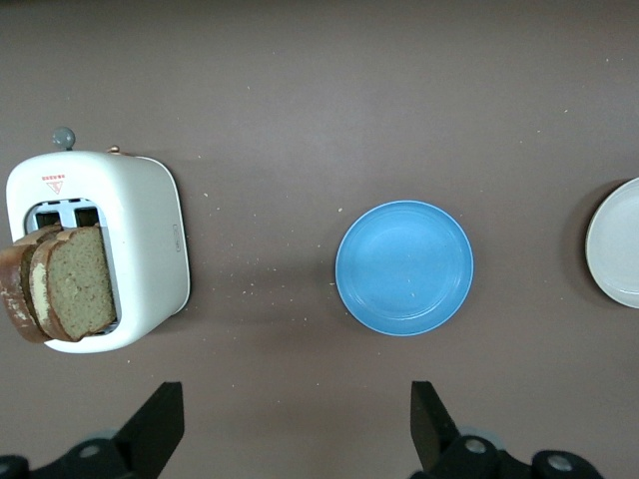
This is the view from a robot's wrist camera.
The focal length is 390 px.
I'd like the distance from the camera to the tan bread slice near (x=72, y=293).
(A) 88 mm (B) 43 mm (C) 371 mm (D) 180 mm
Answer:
(C) 371 mm
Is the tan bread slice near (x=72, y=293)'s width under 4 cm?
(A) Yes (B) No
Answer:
(B) No
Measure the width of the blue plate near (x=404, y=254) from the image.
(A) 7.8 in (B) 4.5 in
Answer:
(A) 7.8 in
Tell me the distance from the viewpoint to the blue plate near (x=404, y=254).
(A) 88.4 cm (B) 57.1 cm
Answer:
(B) 57.1 cm
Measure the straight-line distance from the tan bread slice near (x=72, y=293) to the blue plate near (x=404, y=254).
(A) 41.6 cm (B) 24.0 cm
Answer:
(A) 41.6 cm
